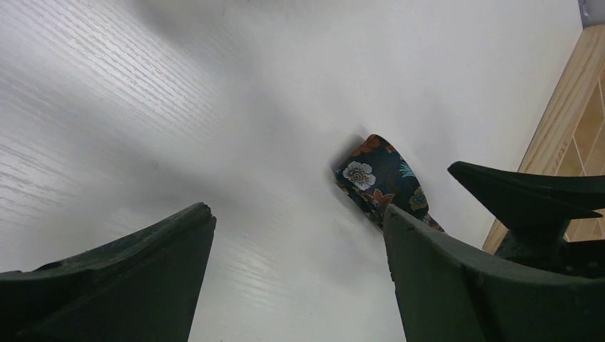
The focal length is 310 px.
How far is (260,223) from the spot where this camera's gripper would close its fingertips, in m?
0.104

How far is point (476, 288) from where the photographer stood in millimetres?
65

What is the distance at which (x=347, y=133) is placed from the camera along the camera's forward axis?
0.916ft

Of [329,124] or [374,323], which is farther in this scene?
[374,323]

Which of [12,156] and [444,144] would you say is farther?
[444,144]

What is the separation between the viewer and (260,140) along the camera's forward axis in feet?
0.759

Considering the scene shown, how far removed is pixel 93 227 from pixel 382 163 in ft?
0.670

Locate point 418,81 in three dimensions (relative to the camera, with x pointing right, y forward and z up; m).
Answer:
(0.116, 0.321, 0.097)

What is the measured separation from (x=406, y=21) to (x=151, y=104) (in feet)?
0.793

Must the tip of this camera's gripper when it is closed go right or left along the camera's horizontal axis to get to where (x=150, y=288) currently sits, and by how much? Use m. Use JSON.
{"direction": "left", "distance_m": 0.042}

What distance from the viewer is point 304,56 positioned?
239 millimetres

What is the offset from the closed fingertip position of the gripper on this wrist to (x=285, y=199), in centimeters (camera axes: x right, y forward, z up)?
(-1.3, 10.5, -0.4)

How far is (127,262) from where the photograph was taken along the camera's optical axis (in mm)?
80

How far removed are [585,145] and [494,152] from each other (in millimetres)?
226

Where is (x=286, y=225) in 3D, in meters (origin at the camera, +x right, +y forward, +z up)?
(-0.017, 0.260, -0.043)

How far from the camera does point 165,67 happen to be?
187 mm

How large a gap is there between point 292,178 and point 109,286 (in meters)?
0.187

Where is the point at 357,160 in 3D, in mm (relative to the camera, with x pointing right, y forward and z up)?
(42, 255, 12)

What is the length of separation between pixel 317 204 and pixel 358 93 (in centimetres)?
10.6

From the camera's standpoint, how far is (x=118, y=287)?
0.251 feet

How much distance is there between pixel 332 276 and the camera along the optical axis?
0.304 meters

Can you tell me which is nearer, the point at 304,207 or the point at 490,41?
the point at 304,207

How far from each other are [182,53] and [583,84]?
62.2 centimetres

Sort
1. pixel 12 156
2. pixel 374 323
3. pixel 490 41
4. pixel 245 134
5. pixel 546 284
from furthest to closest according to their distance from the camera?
pixel 490 41
pixel 374 323
pixel 245 134
pixel 12 156
pixel 546 284

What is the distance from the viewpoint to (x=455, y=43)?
1.129 ft

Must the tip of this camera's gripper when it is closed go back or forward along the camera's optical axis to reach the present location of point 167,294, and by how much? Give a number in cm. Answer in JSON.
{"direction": "back", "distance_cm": 4.8}

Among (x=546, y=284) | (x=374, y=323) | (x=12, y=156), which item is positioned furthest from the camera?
(x=374, y=323)
